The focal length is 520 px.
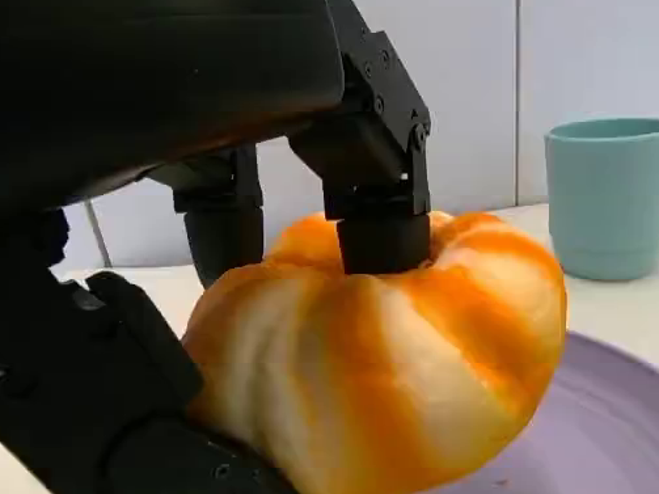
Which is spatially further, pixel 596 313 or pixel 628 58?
pixel 628 58

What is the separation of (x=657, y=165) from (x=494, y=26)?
0.195m

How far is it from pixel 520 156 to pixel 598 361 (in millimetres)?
298

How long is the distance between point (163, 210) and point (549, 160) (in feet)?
1.128

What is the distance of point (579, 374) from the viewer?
0.753ft

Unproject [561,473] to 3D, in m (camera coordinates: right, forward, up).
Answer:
(0.089, 0.194, -0.087)

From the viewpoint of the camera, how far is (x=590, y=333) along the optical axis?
290mm

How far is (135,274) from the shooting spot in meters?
0.462

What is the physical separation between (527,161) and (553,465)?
349 millimetres

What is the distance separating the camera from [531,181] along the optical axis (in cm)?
49.6

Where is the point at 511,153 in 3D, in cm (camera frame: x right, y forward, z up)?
(17.3, 48.1, 8.9)

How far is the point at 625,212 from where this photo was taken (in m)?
0.318

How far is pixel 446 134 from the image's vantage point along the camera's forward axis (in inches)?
18.47

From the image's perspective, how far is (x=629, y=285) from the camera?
0.334m

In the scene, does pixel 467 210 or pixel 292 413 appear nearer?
pixel 292 413

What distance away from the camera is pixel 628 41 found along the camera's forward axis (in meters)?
0.439

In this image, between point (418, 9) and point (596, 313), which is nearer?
point (596, 313)

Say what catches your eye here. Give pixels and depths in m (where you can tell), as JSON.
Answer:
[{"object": "purple plate", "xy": [633, 473], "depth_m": 0.185}, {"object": "bread", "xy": [384, 362]}]
